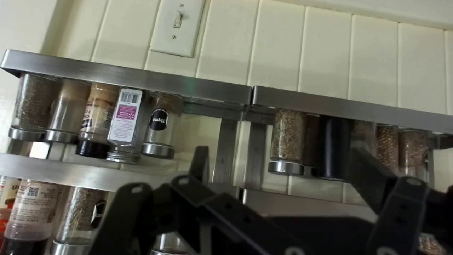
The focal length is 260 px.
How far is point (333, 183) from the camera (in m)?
0.385
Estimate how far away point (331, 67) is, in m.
0.430
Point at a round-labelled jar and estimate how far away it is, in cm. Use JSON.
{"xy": [159, 142], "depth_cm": 33.9}
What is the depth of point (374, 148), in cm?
35.2
